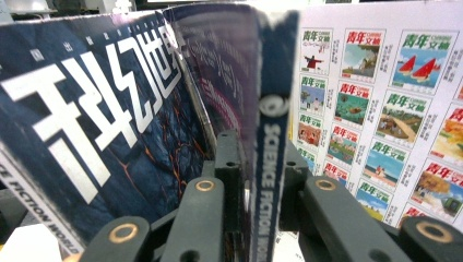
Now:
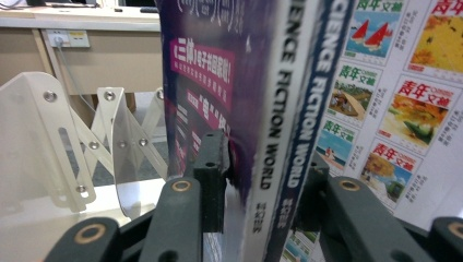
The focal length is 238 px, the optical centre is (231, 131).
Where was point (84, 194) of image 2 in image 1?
hidden
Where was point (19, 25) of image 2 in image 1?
hidden
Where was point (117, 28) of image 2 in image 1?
hidden
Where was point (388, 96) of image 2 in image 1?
[439, 121]
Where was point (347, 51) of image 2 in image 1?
[395, 82]
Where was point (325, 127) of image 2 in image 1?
[375, 147]
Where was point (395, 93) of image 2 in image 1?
[446, 119]
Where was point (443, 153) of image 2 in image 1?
out of view
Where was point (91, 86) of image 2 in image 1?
hidden
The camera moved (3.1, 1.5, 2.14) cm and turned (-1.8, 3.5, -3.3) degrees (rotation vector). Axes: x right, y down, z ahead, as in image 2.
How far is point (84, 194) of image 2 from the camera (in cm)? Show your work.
In image 1: hidden, so can't triangulate
Depth by eye ≈ 27.3 cm
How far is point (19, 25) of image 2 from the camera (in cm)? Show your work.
In image 1: hidden, so can't triangulate
Depth by eye ≈ 109.7 cm
